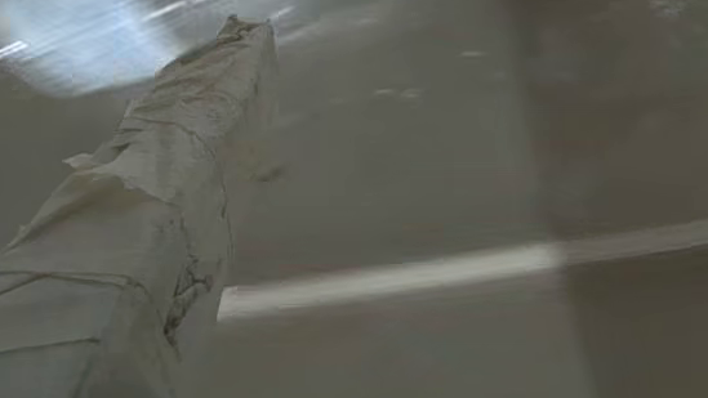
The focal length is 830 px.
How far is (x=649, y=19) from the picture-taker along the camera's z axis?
25.4cm

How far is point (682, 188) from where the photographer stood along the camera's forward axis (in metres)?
0.23

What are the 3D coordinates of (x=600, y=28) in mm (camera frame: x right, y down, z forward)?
(81, -56, 261)

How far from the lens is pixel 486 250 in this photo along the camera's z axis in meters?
0.25

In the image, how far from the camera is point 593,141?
252 millimetres

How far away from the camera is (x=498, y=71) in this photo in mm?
274

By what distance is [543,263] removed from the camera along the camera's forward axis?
0.24 m

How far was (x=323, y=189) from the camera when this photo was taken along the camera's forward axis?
28.8 cm

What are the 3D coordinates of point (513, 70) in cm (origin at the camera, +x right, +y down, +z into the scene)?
(5.3, -4.3, 27.2)

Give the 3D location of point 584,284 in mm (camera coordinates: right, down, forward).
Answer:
(66, 25, 235)

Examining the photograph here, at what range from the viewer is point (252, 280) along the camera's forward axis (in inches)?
11.30

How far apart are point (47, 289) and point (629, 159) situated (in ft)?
0.64

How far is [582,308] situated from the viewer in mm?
233
